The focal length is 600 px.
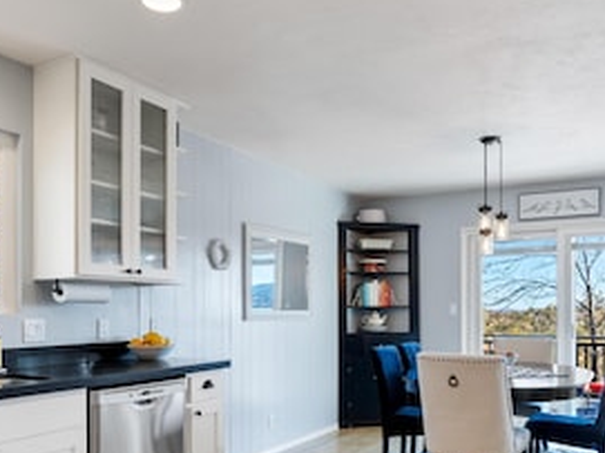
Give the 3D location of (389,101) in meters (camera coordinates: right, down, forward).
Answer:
(0.51, -0.71, 3.63)

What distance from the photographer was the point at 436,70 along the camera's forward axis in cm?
314

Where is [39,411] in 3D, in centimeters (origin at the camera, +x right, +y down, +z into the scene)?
(-104, 74, 234)

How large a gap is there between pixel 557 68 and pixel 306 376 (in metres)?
3.38

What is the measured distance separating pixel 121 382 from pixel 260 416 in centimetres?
217

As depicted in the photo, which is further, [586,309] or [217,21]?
[586,309]

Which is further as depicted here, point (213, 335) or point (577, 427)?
point (213, 335)

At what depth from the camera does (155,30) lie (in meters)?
2.75

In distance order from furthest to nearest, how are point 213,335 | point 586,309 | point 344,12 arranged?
point 586,309, point 213,335, point 344,12

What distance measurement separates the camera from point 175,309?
3938 millimetres

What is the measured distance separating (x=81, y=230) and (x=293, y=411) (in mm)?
2893

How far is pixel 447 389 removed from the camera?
327 centimetres

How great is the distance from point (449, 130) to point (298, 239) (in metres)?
1.79

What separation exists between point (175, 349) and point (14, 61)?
6.26ft

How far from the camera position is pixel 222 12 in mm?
2580

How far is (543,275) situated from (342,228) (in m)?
2.01

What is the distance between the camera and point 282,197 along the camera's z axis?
17.3ft

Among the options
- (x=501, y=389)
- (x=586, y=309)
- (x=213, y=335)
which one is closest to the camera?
(x=501, y=389)

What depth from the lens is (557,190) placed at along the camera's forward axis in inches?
225

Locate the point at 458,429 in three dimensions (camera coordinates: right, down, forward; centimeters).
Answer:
(87, 114, 326)

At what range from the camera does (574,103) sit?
3.62m

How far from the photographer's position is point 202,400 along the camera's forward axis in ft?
10.5
